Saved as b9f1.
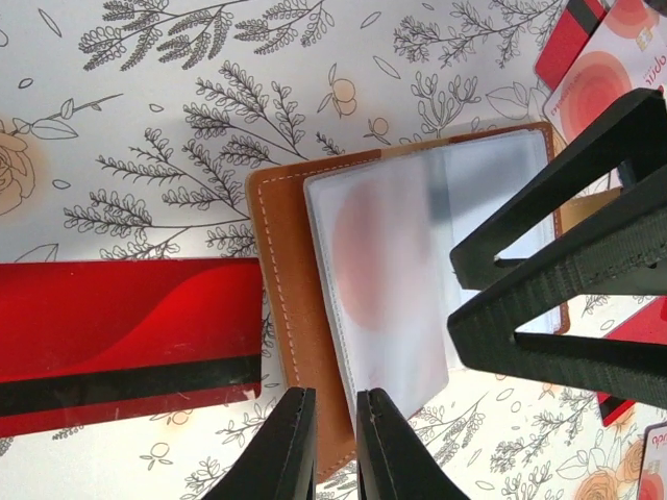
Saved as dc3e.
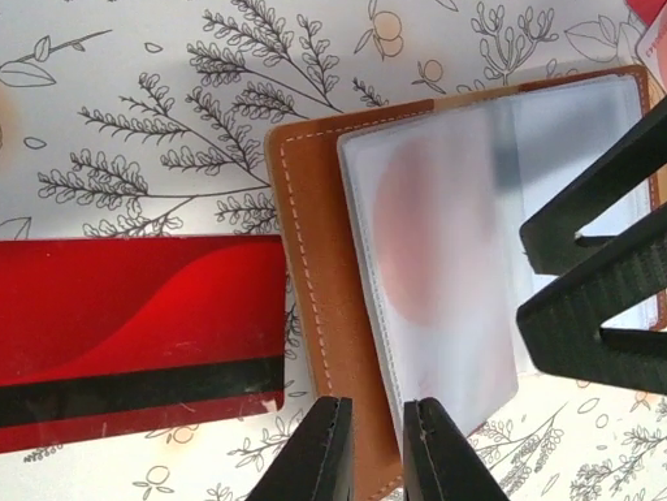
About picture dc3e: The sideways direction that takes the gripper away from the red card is right.
